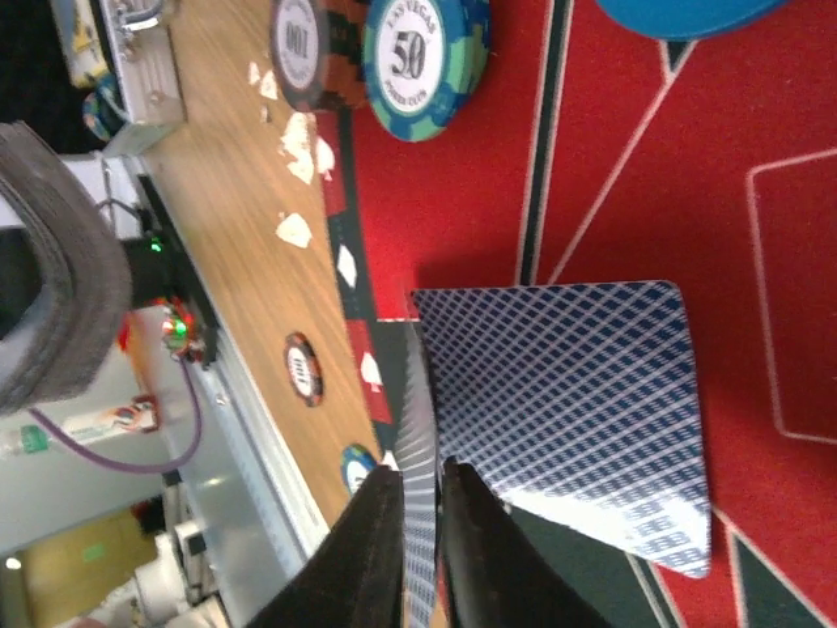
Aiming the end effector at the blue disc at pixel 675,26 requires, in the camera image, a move up.
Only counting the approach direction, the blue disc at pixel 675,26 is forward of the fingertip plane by 2.3 cm.
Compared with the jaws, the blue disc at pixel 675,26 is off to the right.
